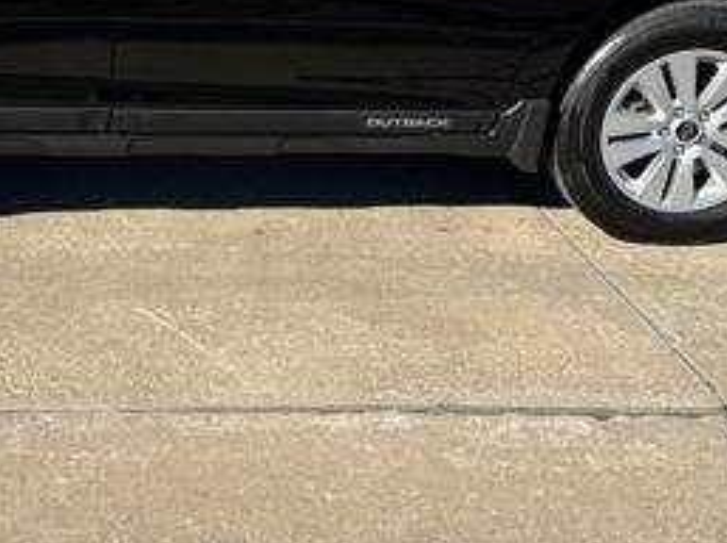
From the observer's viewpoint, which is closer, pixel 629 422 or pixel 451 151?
pixel 629 422

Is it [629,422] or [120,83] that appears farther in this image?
[120,83]

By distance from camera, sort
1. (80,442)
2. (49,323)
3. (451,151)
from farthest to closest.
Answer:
1. (451,151)
2. (49,323)
3. (80,442)

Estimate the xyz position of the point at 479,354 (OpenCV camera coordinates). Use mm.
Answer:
(304, 222, 3812)

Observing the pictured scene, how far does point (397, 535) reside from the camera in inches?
116

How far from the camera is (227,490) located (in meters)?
3.06

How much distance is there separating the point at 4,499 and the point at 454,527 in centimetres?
97

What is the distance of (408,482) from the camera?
10.3ft

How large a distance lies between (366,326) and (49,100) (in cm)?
122

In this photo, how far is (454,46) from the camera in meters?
4.34

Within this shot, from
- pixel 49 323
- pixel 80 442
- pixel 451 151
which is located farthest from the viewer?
pixel 451 151

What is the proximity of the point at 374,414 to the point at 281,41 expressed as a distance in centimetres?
134

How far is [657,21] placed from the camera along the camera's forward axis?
4.45 meters

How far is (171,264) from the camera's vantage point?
4296 millimetres

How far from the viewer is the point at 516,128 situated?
14.8 feet

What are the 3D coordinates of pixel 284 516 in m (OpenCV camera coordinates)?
(-0.17, 0.52, 2.98)

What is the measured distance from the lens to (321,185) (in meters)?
5.14

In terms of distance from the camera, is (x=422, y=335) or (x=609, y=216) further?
(x=609, y=216)

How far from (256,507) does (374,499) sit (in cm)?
26

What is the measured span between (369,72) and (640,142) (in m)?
0.92

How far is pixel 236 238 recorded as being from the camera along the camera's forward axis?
4.55 metres

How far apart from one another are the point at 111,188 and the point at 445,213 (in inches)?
47.8

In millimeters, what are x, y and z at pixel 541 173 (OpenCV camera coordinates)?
(644, -363, 5190)
